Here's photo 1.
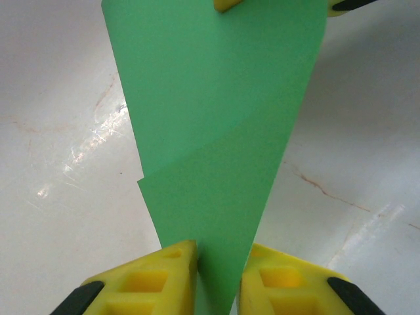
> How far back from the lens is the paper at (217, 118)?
110 mm
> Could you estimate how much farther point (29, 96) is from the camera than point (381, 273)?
29 mm
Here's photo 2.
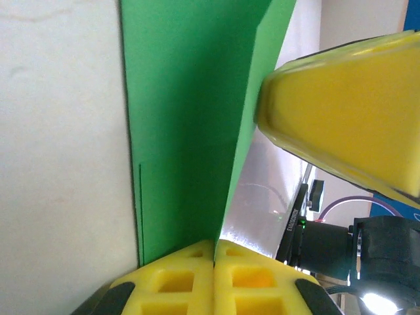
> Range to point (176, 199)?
80 mm
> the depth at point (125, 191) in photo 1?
123 mm
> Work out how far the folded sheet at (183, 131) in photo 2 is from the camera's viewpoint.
73 mm
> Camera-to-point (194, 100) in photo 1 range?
117 mm
